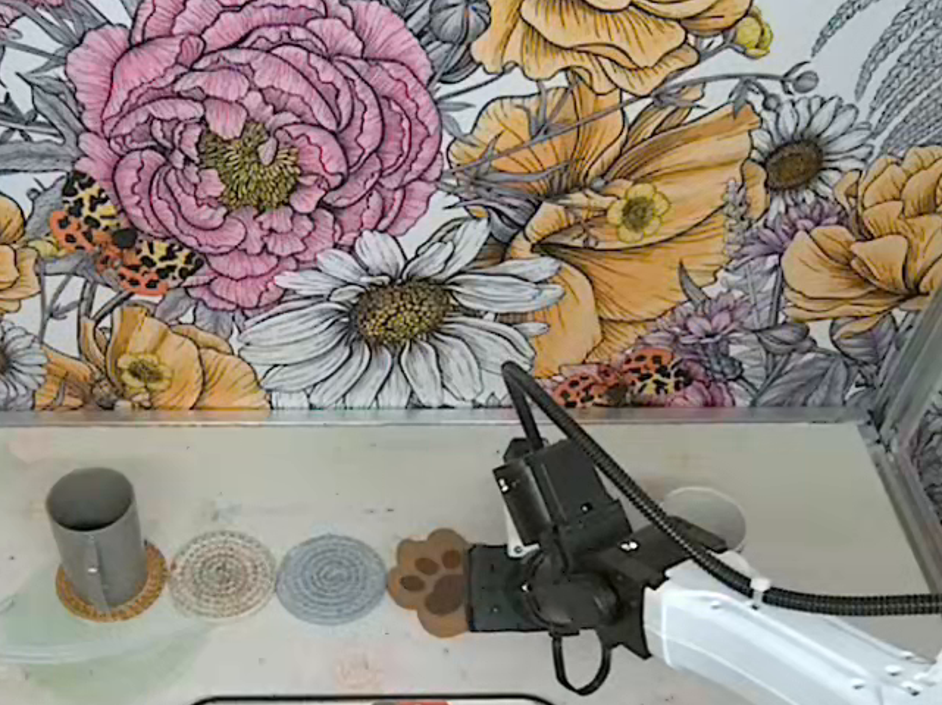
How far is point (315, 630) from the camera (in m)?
1.065
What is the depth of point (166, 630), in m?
1.087
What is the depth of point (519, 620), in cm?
84.5
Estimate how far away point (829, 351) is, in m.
1.233
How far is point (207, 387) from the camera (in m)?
1.270
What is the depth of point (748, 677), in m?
0.603
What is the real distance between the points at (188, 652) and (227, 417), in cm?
33.3
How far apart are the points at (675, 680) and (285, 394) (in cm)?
52.9
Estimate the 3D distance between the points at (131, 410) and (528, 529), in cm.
65.6
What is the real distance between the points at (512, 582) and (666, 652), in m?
0.194
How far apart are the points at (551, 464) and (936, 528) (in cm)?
71.7
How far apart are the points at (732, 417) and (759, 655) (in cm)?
77.9
